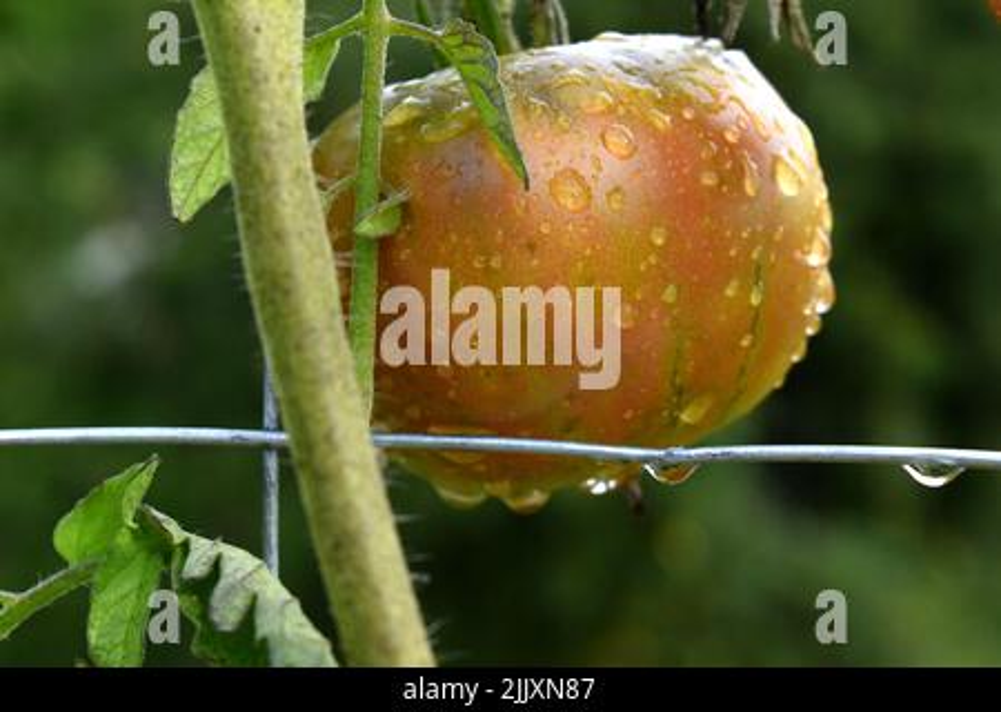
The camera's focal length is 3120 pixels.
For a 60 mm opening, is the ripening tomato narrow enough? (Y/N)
N
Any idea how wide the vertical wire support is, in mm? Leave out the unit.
2
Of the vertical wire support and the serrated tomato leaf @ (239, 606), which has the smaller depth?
serrated tomato leaf
